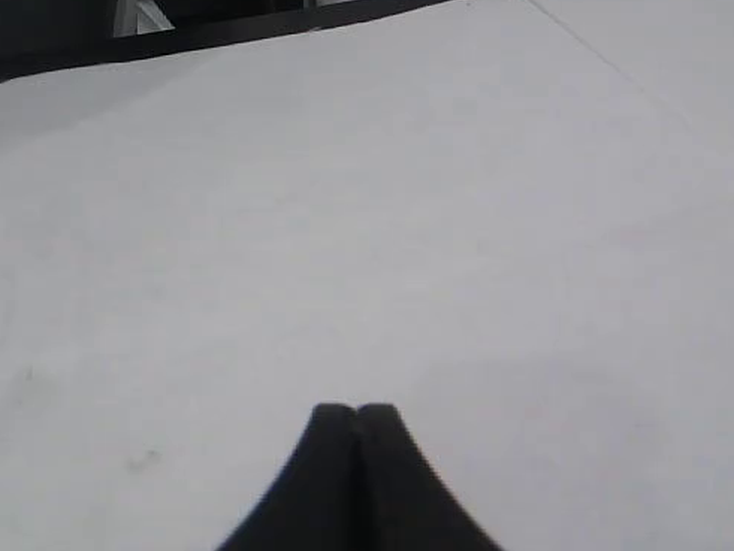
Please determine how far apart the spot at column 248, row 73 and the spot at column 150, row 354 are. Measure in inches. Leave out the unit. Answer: 9.8
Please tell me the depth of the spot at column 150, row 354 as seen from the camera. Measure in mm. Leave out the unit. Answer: 305
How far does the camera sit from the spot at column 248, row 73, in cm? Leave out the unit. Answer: 48.7
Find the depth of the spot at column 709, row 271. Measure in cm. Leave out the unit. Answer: 32.9
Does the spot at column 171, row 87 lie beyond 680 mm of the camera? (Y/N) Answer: N.
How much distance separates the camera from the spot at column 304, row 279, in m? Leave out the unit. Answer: 0.334
